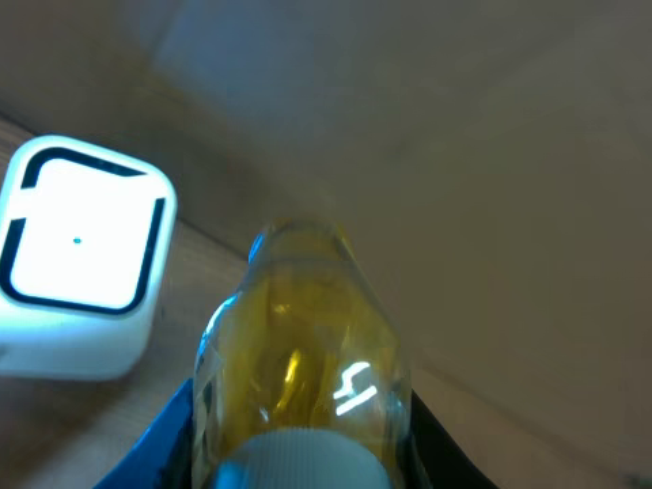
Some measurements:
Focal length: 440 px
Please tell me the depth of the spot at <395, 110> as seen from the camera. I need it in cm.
About 24.6 centimeters
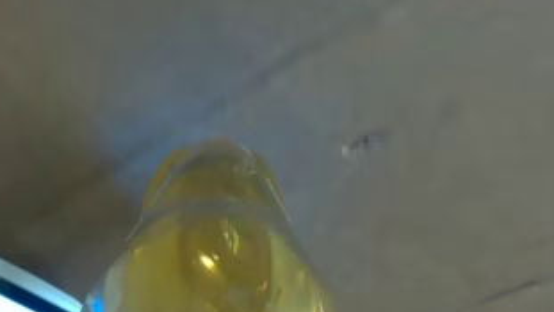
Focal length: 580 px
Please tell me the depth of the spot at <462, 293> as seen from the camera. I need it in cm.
About 26.2 centimeters
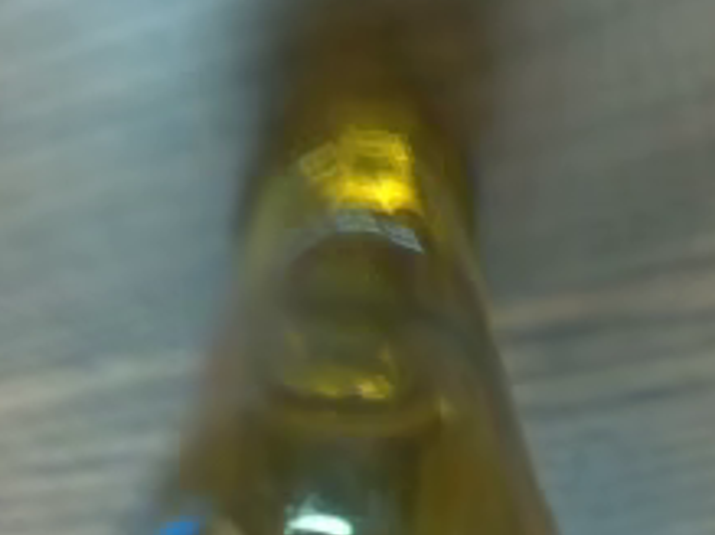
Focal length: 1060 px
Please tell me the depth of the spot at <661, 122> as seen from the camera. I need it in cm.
About 20.1 centimeters
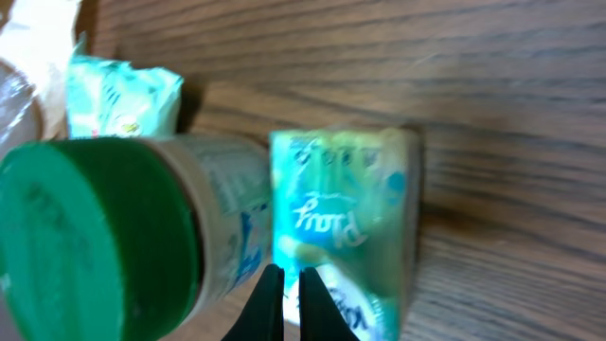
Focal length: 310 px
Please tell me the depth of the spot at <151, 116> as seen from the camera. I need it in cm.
About 14.2 centimeters
